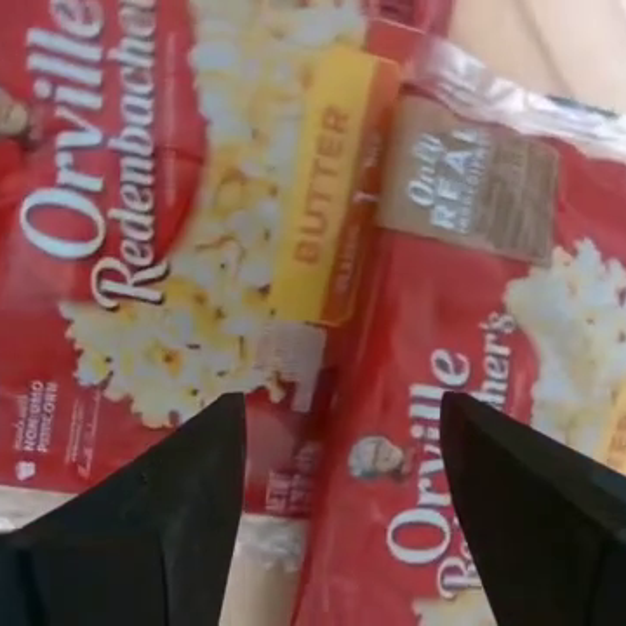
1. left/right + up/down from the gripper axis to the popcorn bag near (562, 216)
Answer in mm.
57mm to the right and 29mm up
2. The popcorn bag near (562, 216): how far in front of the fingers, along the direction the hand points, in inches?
approximately 1.8in
